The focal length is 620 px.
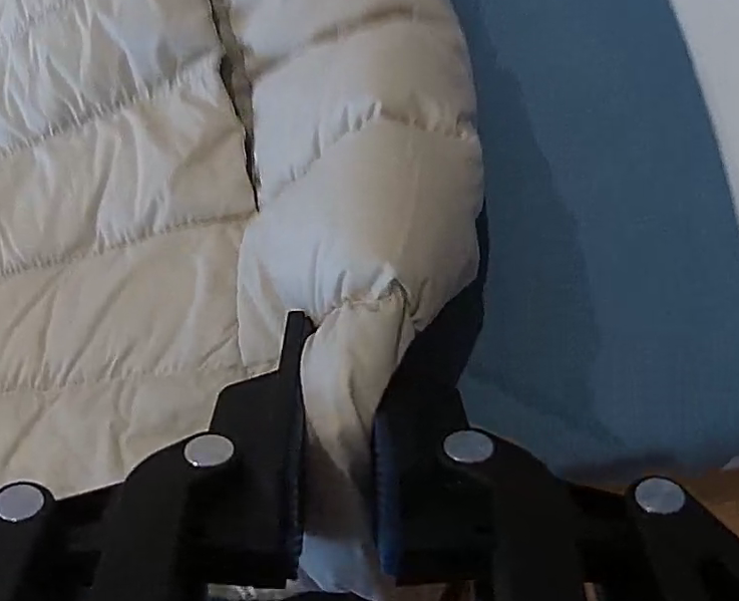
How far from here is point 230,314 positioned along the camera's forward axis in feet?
0.528

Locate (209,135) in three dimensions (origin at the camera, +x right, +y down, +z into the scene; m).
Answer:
(-0.047, -0.048, 0.174)

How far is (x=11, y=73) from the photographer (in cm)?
20.1

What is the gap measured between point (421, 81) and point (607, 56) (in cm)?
6.8

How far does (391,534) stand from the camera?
7.6 cm

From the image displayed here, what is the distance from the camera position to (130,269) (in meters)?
0.172

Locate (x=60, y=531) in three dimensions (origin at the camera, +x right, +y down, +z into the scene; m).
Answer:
(-0.039, 0.032, 0.071)

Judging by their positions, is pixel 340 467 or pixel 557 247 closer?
pixel 340 467

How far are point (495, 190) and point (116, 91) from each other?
12.8cm

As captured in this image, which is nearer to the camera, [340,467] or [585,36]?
[340,467]

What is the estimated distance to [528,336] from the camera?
16.4 cm

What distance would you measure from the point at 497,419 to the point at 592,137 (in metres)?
0.084

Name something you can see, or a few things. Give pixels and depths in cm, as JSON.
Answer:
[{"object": "jacket", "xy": [40, 82], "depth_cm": 19.4}, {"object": "bed", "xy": [641, 22], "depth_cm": 16.7}]

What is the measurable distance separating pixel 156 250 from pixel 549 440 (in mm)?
122

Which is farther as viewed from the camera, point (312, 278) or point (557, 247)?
point (557, 247)

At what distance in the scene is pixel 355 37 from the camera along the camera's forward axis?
0.152 meters

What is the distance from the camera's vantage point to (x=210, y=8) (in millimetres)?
179

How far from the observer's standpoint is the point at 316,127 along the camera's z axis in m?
0.148
